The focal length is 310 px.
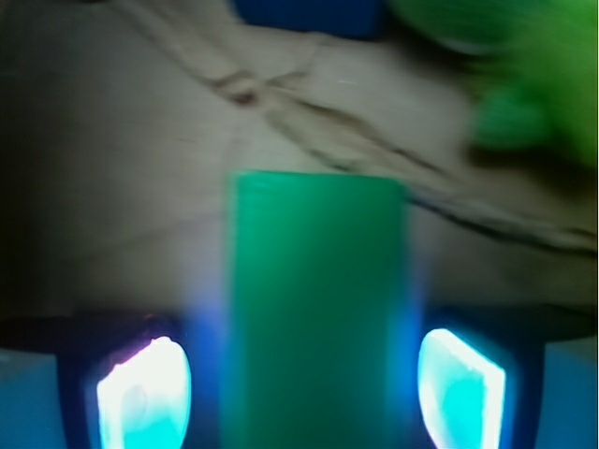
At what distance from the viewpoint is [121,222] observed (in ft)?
0.222

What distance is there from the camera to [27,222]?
7.0 cm

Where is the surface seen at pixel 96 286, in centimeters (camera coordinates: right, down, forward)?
(-4.3, 1.3, 6.9)

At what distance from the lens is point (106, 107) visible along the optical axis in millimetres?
70

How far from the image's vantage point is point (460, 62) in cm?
6.0

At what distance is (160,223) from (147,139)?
0.019 metres

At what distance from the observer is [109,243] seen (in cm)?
6.8

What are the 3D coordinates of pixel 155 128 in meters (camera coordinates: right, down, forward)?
(-0.029, -0.023, 0.069)

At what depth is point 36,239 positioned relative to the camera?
0.069 m

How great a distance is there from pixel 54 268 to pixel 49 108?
1.54 inches

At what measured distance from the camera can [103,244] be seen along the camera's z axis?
68 mm

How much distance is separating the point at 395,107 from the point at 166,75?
0.170 feet

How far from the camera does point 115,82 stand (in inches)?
2.75

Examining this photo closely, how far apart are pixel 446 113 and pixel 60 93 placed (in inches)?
3.49

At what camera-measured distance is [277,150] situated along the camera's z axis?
0.067 metres

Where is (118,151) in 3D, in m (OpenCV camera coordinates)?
(-0.038, -0.018, 0.069)

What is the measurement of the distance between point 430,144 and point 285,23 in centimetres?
4.0

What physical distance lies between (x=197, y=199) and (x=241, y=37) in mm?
37
